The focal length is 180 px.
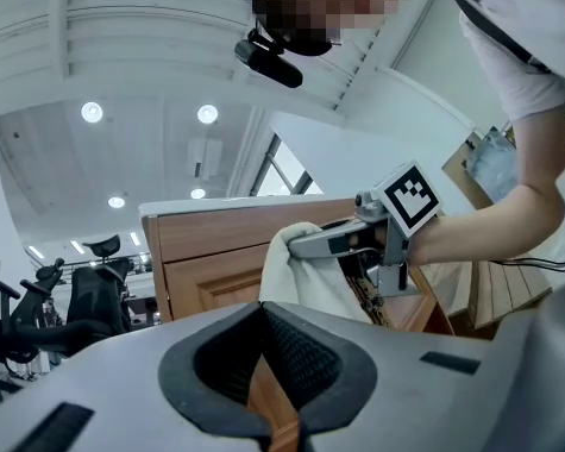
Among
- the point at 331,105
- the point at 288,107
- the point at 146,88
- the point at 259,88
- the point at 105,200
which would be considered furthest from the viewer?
the point at 105,200

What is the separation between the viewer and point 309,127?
3779 millimetres

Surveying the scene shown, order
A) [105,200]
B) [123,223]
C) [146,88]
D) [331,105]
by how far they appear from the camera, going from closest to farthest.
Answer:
1. [146,88]
2. [331,105]
3. [105,200]
4. [123,223]

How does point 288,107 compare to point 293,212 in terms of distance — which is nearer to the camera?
point 293,212

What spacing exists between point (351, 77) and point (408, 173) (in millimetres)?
3713

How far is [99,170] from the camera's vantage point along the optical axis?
395.7cm

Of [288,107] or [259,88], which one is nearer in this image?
[259,88]

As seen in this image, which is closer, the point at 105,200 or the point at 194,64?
the point at 194,64

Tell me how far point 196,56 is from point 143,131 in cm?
405.9

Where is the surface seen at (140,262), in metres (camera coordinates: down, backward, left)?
(1.505, -5.718, 5.464)

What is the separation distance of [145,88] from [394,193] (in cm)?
232.7

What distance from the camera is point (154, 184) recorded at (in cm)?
559.8

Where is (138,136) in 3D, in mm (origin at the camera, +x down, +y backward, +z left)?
(-2649, -3934, 4195)

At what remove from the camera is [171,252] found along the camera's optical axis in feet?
0.685

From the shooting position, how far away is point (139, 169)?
480.2 cm

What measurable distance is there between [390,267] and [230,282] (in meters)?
0.206

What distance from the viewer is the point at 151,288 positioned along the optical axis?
5.085 metres

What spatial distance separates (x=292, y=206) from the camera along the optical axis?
1.214 ft

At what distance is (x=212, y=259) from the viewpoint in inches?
9.14

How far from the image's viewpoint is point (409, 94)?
2.053 meters

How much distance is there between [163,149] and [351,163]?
5.492m

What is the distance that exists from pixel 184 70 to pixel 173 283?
238.1 cm

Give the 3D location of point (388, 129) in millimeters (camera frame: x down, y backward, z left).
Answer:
(-1519, -2487, -1734)
